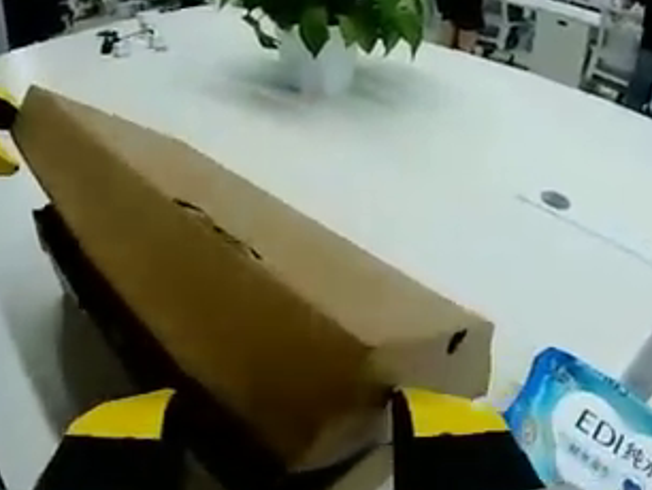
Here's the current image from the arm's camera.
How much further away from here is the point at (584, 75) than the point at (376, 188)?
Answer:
~2062 mm.
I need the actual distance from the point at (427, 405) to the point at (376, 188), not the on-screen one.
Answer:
~424 mm.
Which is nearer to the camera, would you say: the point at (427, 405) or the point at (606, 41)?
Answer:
The point at (427, 405).
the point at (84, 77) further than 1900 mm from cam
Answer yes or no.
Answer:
No.
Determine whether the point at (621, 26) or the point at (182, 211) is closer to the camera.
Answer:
The point at (182, 211).
